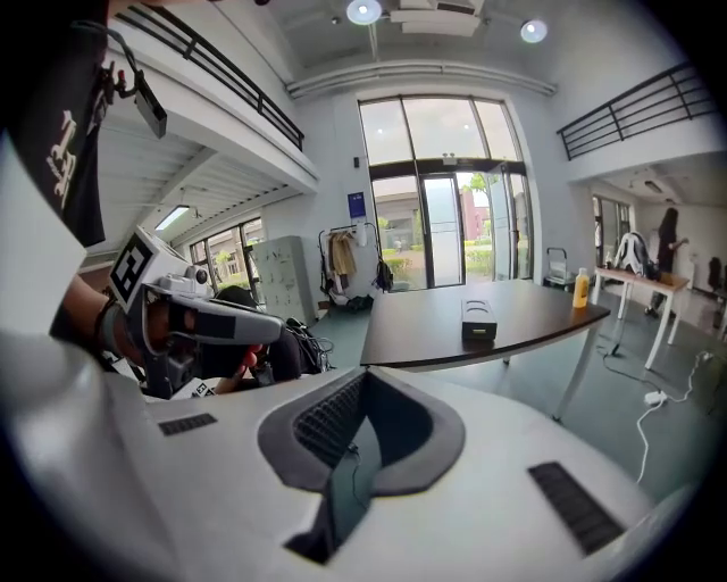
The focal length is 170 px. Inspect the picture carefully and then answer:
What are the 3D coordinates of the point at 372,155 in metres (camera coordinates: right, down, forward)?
(0.139, -2.636, 2.979)

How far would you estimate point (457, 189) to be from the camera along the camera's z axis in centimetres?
296.6

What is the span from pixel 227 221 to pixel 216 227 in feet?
1.856

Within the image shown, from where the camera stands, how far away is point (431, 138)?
2.763 metres

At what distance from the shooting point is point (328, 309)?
11.035ft

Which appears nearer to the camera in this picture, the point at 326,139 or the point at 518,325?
the point at 518,325

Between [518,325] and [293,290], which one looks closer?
[518,325]

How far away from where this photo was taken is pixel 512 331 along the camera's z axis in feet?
1.685

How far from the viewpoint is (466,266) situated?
3287mm

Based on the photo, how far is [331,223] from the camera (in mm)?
3185

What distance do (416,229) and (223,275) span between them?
5479 mm

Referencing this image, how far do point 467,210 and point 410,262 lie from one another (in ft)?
5.318

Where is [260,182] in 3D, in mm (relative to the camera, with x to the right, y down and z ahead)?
(-1952, -1924, 2628)

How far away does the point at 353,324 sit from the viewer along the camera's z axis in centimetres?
262.4

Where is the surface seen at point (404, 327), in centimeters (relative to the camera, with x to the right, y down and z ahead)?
(17.1, 18.3, 71.2)

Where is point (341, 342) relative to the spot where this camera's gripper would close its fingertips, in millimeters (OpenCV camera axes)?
(-306, 701, 2065)

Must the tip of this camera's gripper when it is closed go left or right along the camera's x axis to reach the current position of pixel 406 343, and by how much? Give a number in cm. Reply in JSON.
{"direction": "right", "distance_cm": 15.6}

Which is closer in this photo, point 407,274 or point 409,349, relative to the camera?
point 409,349

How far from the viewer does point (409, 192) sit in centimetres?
310.3

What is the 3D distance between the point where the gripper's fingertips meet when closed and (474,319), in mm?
582

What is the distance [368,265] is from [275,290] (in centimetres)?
193.1

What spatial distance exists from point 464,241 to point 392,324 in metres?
3.279

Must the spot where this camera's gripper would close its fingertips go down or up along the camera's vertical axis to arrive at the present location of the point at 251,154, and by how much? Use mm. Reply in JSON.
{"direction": "up", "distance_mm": 1491}

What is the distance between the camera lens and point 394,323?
0.769m

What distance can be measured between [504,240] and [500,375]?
2.680 meters
